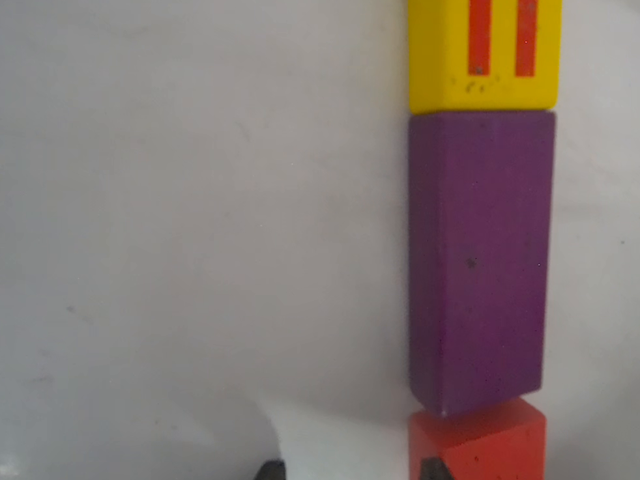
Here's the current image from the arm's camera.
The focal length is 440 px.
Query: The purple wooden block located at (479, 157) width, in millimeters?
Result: About 29 mm across.
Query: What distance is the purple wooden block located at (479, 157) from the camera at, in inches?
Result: I'd estimate 3.3 in.
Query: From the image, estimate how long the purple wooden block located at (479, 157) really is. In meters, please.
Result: I'd say 0.058 m.
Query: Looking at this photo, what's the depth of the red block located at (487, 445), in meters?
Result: I'd estimate 0.095 m.
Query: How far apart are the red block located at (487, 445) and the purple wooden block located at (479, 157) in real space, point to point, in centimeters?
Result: Estimated: 5.8 cm.
